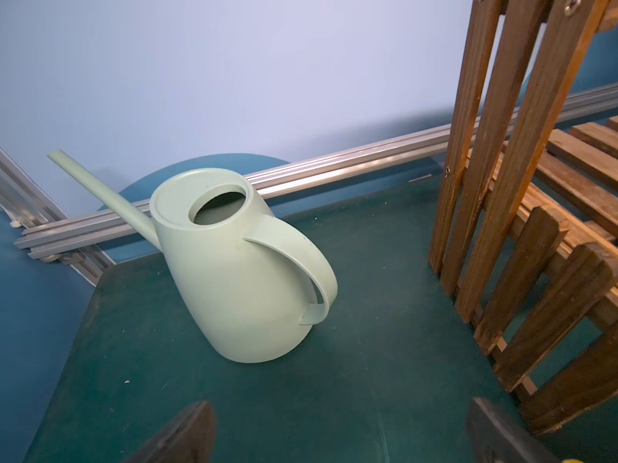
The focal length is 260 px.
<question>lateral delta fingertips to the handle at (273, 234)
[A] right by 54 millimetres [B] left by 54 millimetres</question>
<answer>B</answer>
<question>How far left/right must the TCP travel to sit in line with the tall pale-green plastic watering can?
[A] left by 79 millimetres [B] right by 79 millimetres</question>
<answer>A</answer>
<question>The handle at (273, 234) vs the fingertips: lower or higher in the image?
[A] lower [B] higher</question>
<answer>B</answer>
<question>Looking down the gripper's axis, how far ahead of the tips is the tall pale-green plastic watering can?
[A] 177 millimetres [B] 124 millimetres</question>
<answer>B</answer>
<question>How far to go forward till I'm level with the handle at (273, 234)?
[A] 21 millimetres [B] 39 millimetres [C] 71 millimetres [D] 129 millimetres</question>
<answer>D</answer>
